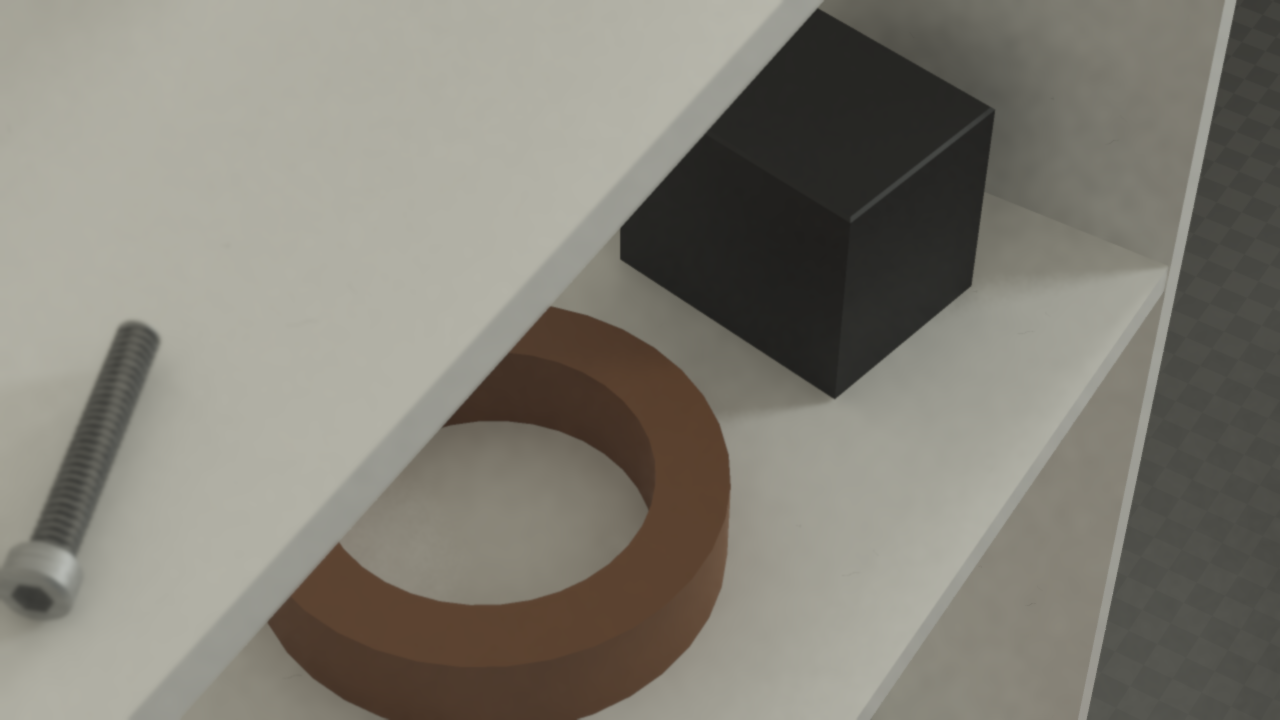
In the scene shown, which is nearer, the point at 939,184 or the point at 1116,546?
the point at 939,184

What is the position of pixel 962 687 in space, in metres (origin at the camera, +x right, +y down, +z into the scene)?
(0.100, 0.102, 0.881)

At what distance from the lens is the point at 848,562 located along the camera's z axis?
653 mm

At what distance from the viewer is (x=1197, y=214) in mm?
2309

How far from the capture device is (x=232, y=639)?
340 millimetres

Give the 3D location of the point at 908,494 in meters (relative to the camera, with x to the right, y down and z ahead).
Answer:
(0.063, 0.032, 0.667)

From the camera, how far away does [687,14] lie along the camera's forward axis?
413mm

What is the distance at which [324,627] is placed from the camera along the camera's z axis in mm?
609

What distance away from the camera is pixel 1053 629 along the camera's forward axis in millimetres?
839

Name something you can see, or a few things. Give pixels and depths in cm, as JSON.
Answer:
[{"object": "box", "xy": [824, 206], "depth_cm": 64.8}]

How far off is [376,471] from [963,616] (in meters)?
0.52

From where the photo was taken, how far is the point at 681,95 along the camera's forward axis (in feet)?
1.31

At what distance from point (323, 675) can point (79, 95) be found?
0.815 feet

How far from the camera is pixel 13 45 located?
407mm

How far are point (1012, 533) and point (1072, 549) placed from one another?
1.9 centimetres

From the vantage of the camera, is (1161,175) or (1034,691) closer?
(1161,175)

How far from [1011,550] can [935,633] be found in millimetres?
56

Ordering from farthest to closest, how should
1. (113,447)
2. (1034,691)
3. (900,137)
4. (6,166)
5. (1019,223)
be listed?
(1034,691) > (1019,223) > (900,137) > (6,166) > (113,447)
